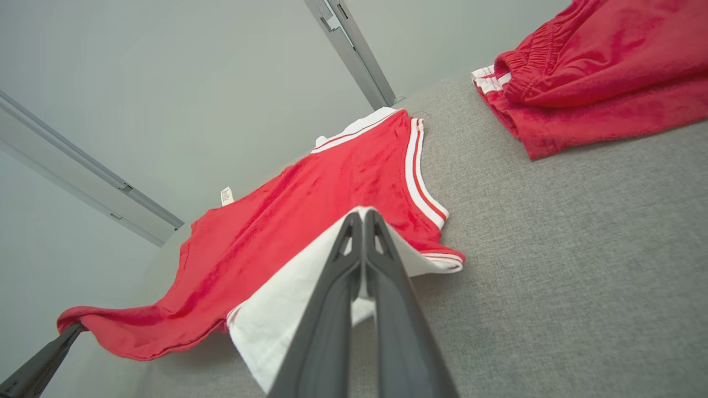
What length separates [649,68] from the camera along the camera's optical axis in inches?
6.03

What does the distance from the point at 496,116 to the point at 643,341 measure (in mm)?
195

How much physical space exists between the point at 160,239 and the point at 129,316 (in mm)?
893

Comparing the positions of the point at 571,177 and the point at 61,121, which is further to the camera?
the point at 61,121

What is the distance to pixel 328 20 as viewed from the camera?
24.08 inches

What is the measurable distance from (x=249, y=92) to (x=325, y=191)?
0.556m

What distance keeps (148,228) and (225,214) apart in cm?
80.4

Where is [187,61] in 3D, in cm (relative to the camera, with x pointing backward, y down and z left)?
(-68.9, -35.0, 42.4)

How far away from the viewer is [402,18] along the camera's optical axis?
599 mm

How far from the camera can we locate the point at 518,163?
20.2 cm

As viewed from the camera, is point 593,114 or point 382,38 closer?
point 593,114

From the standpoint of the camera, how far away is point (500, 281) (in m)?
0.160

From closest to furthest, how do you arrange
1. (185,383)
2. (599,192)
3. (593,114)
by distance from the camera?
(599,192), (593,114), (185,383)

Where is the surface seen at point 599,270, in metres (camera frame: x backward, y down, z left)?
(-0.136, 0.038, -0.127)

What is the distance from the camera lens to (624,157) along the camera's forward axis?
161mm

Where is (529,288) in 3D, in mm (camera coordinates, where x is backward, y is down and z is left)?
(-149, 51, -98)

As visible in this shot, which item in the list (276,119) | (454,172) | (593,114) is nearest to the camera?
(593,114)

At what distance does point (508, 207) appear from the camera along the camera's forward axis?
18.5 cm

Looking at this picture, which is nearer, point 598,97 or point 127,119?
point 598,97

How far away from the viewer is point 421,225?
0.208 m

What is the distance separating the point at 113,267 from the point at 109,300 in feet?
0.341

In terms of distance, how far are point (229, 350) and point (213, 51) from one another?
2.268ft

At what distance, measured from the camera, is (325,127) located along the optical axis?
0.786 meters
